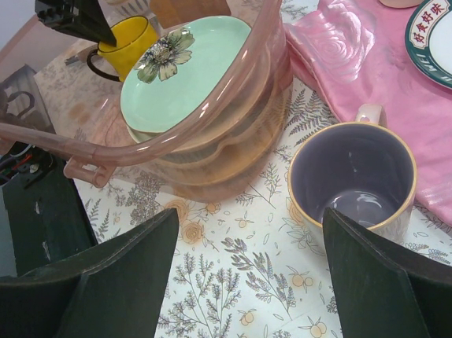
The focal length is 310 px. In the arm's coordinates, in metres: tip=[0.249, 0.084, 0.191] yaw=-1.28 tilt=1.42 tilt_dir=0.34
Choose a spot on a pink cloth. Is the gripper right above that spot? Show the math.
Pink cloth: pixel (349, 54)
Going straight down, the gripper lands at: (312, 288)
Offset right in the image ≈ 0.079 m
Offset up in the image ≈ 0.284 m
Image right, in the arm's axes = (cos(yaw), sin(yaw)) = (cos(-1.28), sin(-1.28)) = (0.287, -0.958)
Image up, in the arm's axes = (-sin(yaw), cos(yaw)) = (0.958, 0.287)
Move = offset right · image right + offset up · image up = 0.079 · (0.287, -0.958) + 0.284 · (0.958, 0.287) = (0.295, 0.006) m
Target = tip + move = (0.249, 0.084) + (0.295, 0.006) = (0.544, 0.090) m
Length of the move = √(0.295² + 0.006²) = 0.295 m
Lined up (within 0.02 m)? 0.295 ≥ 0.02, so no
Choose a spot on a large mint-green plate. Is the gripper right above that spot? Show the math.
Large mint-green plate: pixel (177, 72)
Going straight down, the gripper lands at: (312, 288)
Offset right in the image ≈ -0.144 m
Offset up in the image ≈ 0.275 m
Image right, in the arm's axes = (cos(yaw), sin(yaw)) = (cos(-1.28), sin(-1.28)) = (0.287, -0.958)
Image up, in the arm's axes = (-sin(yaw), cos(yaw)) = (0.958, 0.287)
Move = offset right · image right + offset up · image up = -0.144 · (0.287, -0.958) + 0.275 · (0.958, 0.287) = (0.222, 0.217) m
Target = tip + move = (0.249, 0.084) + (0.222, 0.217) = (0.471, 0.301) m
Length of the move = √(0.222² + 0.217²) = 0.310 m
Lined up (within 0.02 m)? 0.310 ≥ 0.02, so no
